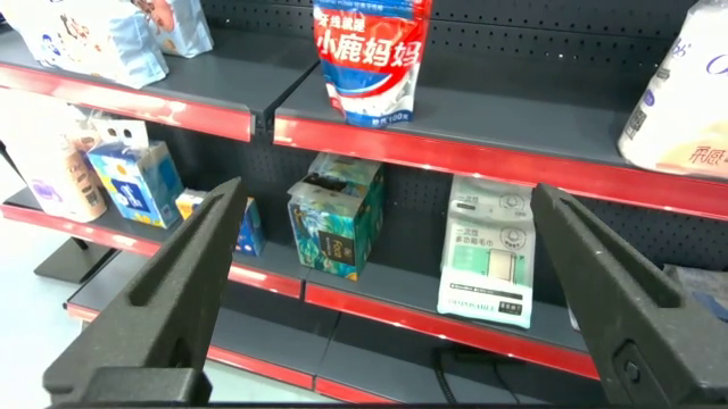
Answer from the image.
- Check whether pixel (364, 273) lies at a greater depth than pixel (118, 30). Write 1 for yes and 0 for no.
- 1
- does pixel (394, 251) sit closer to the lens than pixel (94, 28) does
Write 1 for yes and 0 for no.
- 0
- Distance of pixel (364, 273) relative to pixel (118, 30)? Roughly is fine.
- About 568mm.
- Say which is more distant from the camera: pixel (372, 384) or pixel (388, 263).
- Pixel (372, 384).
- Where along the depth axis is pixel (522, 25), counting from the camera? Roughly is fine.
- About 609mm.
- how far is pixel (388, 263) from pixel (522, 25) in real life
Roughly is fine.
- About 498mm.
